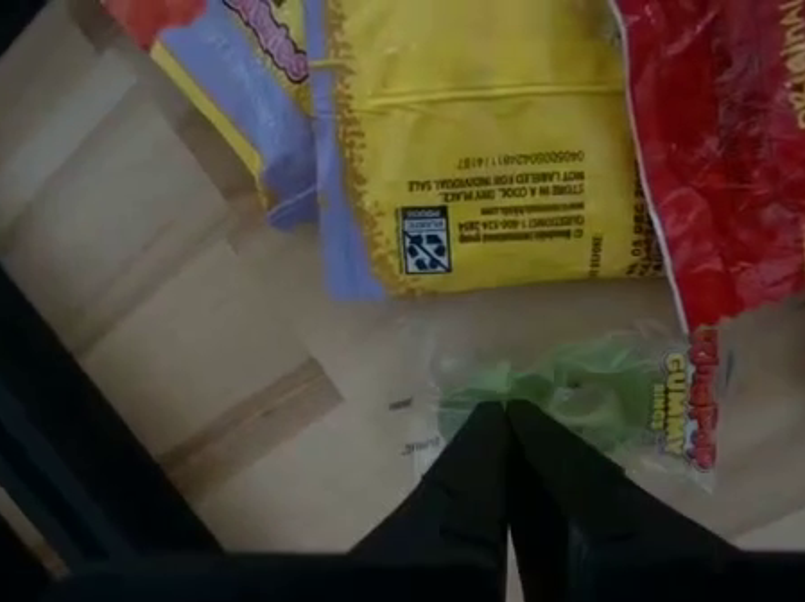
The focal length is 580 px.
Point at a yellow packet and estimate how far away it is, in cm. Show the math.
Position in the image: (481, 196)
Edges: (319, 150), (628, 129)
Size in the image = √((628 - 319)² + (150 - 129)²) = 310 px
True size ≈ 5.4 cm
Depth = focal length · true size / size in the image = 580 · 5.4 / 310 = 10.1 cm
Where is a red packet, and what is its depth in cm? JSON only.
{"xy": [787, 88], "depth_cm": 8.8}
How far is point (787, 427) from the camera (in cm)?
11.6
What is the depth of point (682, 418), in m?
0.115
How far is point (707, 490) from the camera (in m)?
0.122
